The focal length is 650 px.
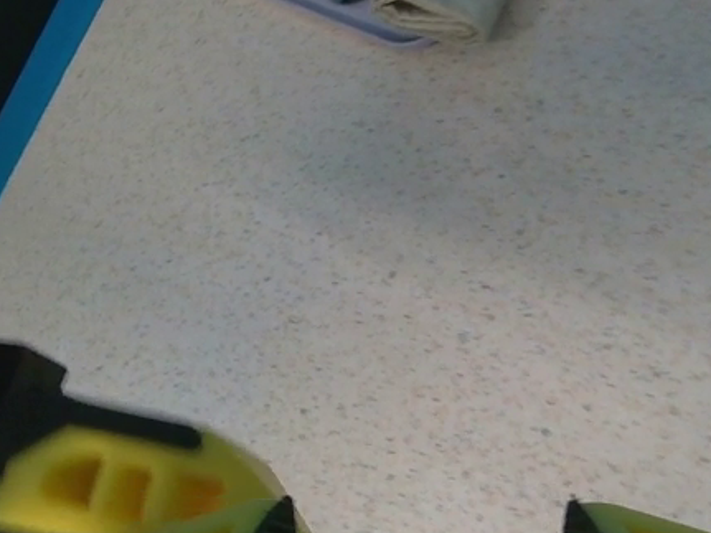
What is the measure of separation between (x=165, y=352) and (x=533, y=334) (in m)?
0.269

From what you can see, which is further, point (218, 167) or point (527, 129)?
point (218, 167)

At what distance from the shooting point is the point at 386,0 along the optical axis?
1.281 ft

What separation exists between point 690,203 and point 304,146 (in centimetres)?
26.2

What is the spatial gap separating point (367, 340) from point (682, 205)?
0.203 meters

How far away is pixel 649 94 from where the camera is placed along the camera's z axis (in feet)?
1.206

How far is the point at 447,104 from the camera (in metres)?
0.428

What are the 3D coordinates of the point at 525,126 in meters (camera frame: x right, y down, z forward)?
(0.106, -0.087, 0.398)

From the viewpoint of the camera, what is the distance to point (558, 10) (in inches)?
16.09

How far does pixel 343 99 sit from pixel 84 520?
15.12 inches

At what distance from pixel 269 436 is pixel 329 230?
0.142 m

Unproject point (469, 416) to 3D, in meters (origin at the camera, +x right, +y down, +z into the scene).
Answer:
(0.066, 0.087, 0.368)

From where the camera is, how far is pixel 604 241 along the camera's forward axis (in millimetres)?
358

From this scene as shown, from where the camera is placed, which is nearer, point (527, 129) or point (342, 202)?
point (527, 129)

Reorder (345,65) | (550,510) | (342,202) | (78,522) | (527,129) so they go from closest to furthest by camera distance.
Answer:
(78,522) < (550,510) < (527,129) < (342,202) < (345,65)

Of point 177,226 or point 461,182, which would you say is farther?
point 177,226

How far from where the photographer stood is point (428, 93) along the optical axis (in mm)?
437

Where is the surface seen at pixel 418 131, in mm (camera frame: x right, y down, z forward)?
(42, -90, 433)

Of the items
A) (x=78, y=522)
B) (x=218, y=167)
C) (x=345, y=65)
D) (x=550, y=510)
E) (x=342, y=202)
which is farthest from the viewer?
(x=218, y=167)

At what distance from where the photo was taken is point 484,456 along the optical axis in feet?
1.175

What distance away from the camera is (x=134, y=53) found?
0.583 metres

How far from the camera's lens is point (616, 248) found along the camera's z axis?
0.354 metres

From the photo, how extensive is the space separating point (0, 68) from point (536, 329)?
0.571 m
